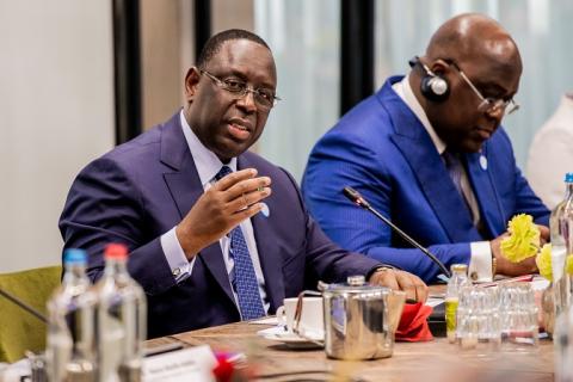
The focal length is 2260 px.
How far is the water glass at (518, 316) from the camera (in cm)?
436.7
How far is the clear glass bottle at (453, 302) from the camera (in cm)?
463.9
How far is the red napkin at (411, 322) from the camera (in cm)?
456.2
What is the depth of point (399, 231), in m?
5.28
